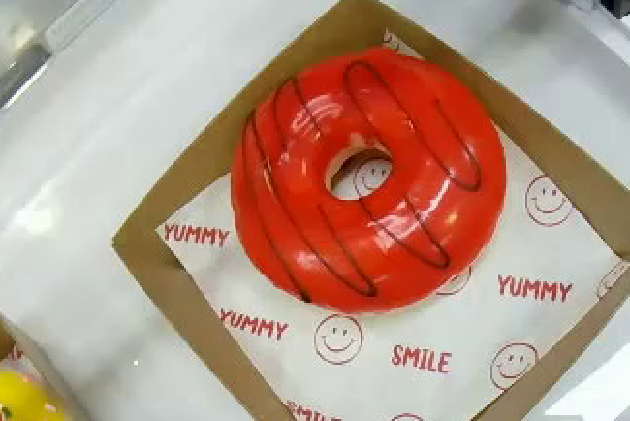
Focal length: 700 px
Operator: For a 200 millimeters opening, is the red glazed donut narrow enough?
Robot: yep
